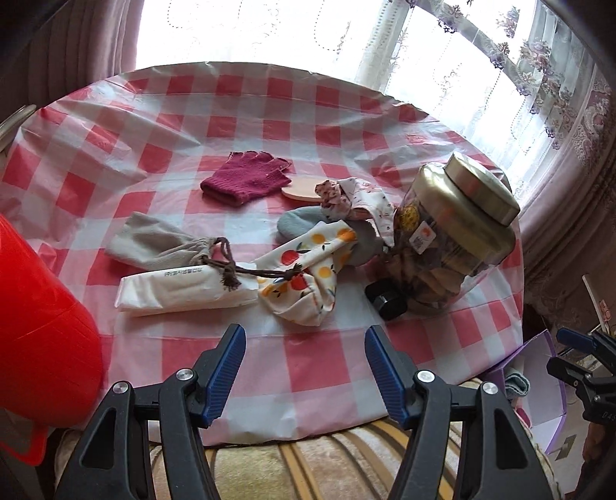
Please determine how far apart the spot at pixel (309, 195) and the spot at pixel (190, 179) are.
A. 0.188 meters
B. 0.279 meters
A
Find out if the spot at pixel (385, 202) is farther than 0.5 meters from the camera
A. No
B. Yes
A
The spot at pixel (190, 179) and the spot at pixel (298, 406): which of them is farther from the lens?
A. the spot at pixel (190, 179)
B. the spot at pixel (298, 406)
A
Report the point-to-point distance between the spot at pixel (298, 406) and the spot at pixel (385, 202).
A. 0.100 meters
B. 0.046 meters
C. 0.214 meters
C
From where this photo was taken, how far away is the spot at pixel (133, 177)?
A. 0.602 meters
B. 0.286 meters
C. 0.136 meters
B
